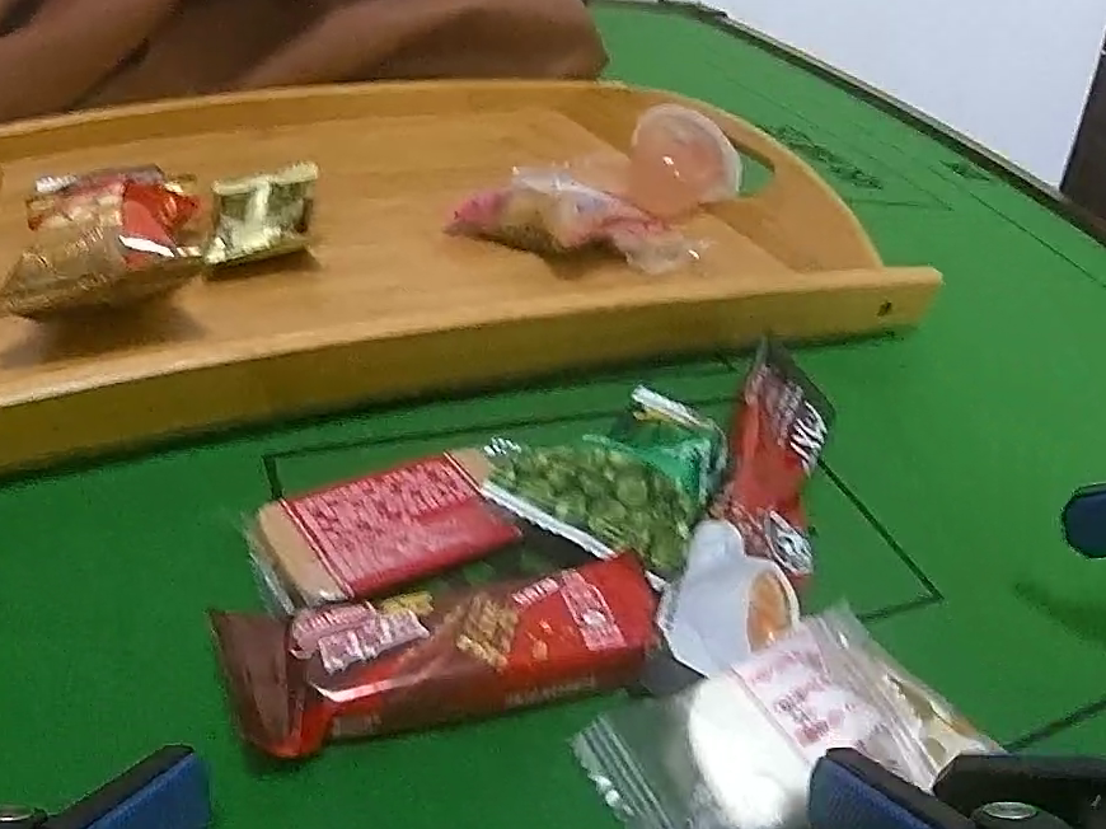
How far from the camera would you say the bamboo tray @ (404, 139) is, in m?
0.434 m.

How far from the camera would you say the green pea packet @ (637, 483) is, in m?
0.221 m.

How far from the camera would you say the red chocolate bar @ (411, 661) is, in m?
0.183 m.

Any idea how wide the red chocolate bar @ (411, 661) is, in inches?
1.1 in.

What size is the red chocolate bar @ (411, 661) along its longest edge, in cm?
8.8 cm.

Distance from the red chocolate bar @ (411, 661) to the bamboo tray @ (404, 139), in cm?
33.1 cm.

